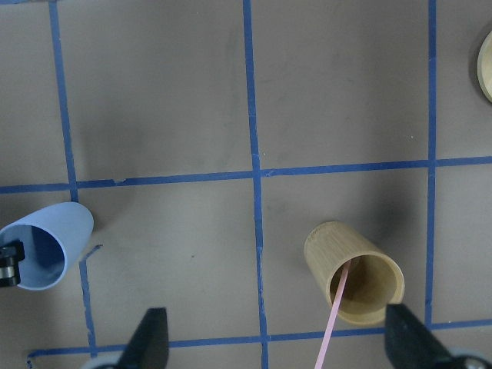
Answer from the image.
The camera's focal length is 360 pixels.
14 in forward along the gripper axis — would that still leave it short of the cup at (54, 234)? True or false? false
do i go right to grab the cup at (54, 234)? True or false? false
